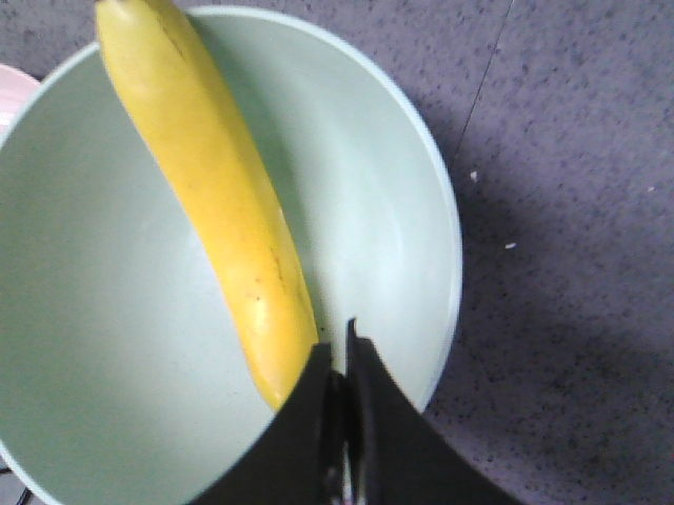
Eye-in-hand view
<question>How far off is the banana @ 216,201 from whoever took this picture? (Unit: mm)</question>
<answer>~219 millimeters</answer>
<question>which one closer to camera, the spot at pixel 594,174 or the spot at pixel 439,343?</question>
<answer>the spot at pixel 439,343</answer>
<question>Determine whether the spot at pixel 347,84 or the spot at pixel 583,137 is closer to the camera.</question>
<answer>the spot at pixel 347,84</answer>
